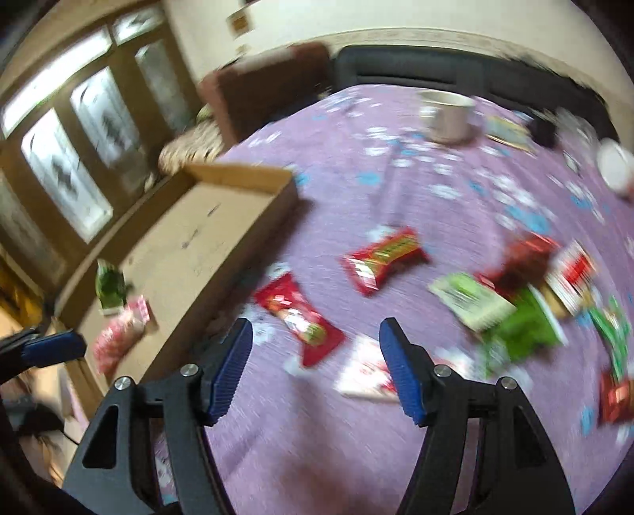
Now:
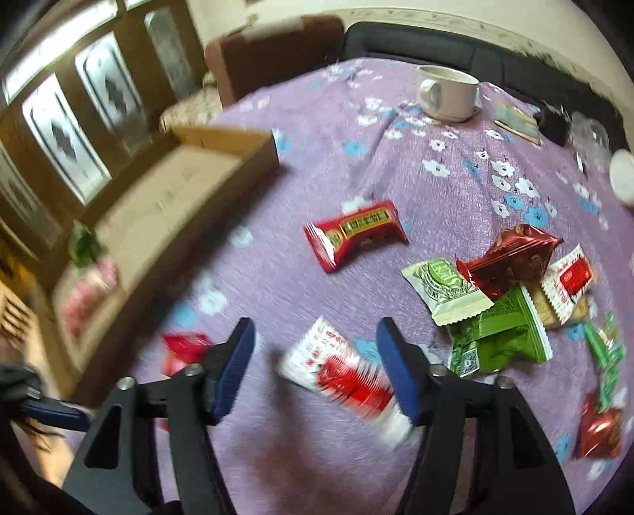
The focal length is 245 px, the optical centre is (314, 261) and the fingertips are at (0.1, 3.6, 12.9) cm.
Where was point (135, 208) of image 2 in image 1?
[159, 246]
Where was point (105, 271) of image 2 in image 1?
[136, 308]
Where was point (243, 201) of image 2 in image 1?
[274, 236]
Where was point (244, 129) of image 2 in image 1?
[257, 165]
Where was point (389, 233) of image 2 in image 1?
[415, 256]
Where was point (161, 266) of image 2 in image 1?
[200, 303]
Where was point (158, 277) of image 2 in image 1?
[199, 313]
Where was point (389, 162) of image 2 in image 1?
[402, 190]
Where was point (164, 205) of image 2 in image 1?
[191, 242]
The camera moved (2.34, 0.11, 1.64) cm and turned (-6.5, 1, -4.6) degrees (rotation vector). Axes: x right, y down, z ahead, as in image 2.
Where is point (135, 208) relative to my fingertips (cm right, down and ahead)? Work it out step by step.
In image 1: (159, 246)
Lens distortion: too large to triangulate
Depth by eye: about 22.8 cm
Right of the camera: about -21.2 cm
Down from the camera: about -6.2 cm
From the fingertips = (right, down, depth) - fingertips = (-21.2, -6.2, 22.8) - (0.1, 3.6, 12.9) = (-21.3, -9.8, 9.9) cm
Between the fingers? no
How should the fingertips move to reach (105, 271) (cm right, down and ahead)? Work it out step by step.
In image 1: (136, 308)
Lens distortion: too large to triangulate
Depth by eye: about 17.1 cm
Right of the camera: about -20.2 cm
Down from the camera: about 1.0 cm
From the fingertips = (right, down, depth) - fingertips = (-20.2, 1.0, 17.1) - (0.1, 3.6, 12.9) = (-20.3, -2.6, 4.2) cm
Between the fingers? no
